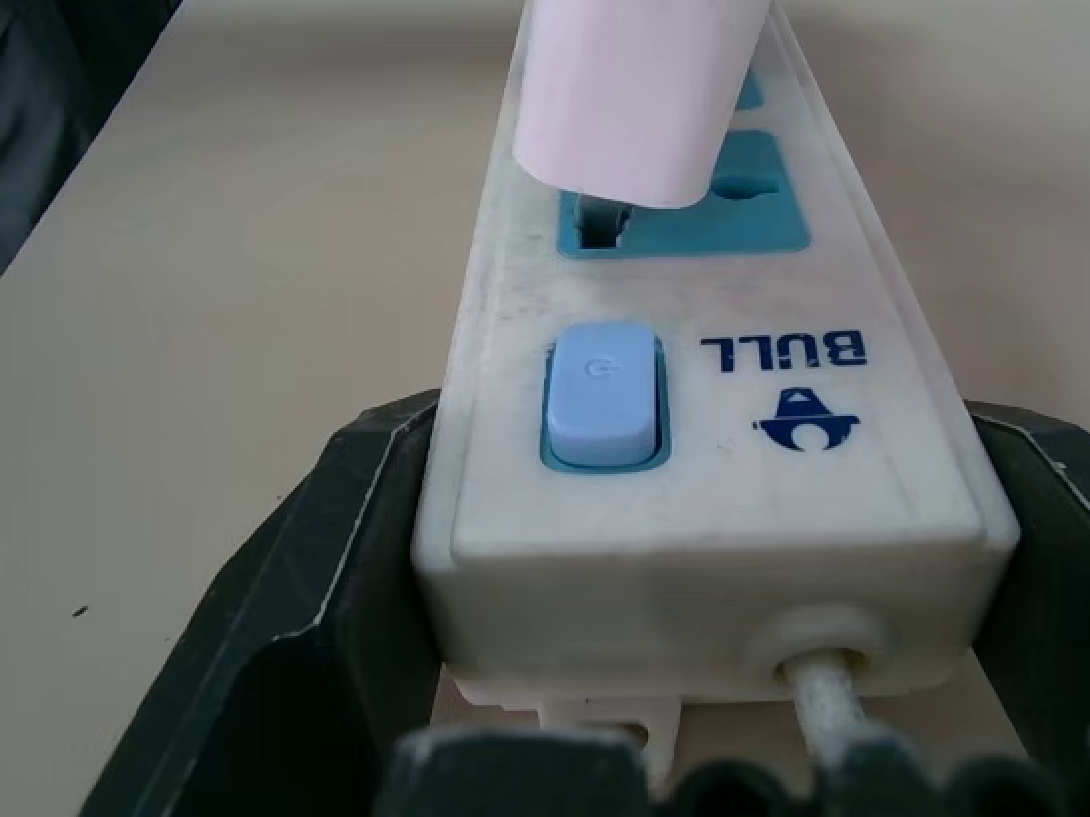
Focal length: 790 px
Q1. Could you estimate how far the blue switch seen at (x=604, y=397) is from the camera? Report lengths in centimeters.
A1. Roughly 7.7 cm

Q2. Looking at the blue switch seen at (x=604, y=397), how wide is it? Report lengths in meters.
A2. Roughly 0.010 m

